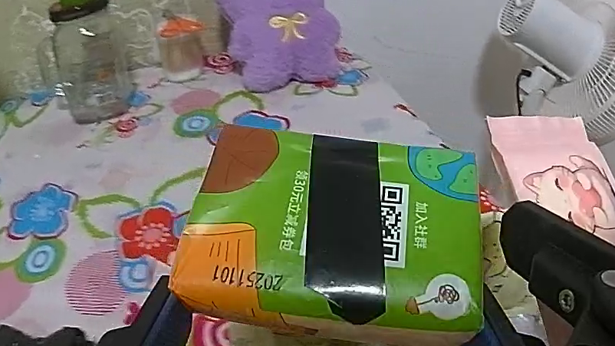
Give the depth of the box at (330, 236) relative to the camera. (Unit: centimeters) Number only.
10.6
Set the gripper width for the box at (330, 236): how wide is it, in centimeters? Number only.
6.9
